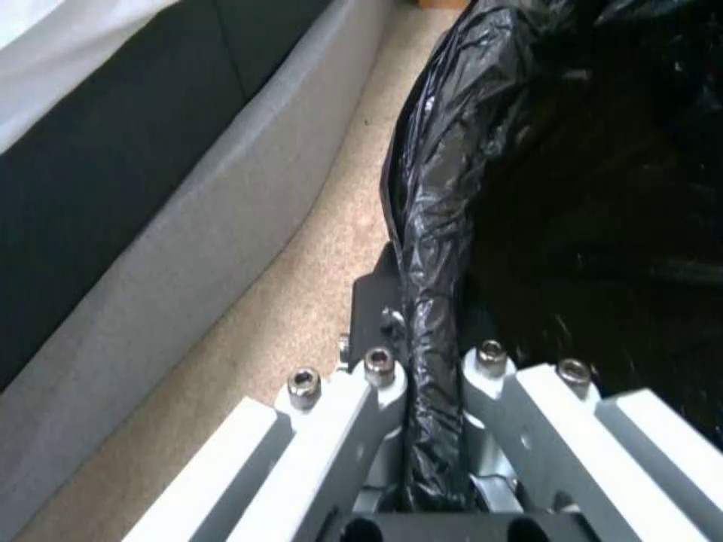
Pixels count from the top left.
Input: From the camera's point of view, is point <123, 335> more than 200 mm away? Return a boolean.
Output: true
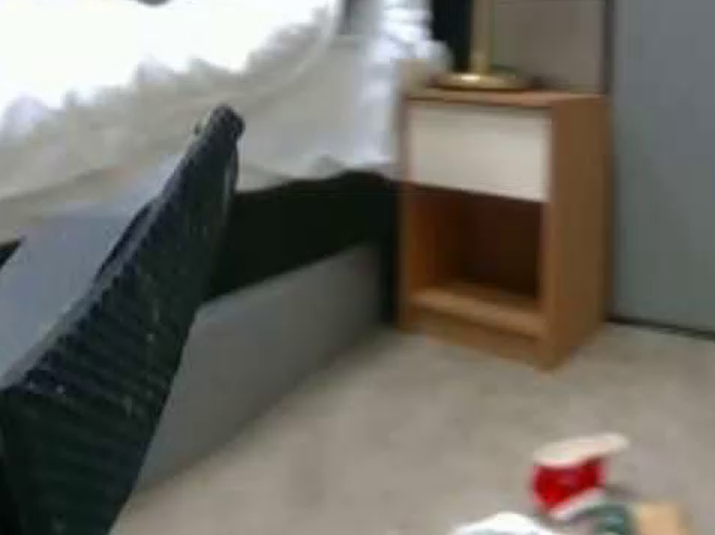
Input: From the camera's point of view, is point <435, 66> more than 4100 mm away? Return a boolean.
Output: false
